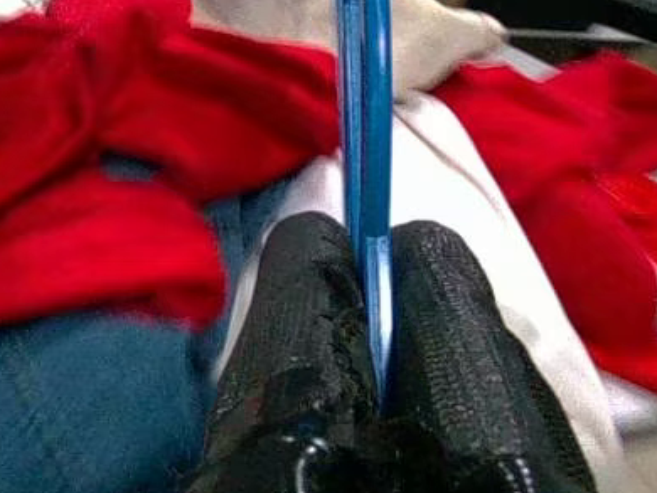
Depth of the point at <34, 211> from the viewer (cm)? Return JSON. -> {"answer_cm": 25.1}
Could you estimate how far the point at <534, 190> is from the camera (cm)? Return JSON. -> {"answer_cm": 39.0}
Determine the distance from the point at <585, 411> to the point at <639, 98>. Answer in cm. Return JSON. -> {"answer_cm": 43.7}
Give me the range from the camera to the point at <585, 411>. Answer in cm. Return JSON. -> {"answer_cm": 31.0}
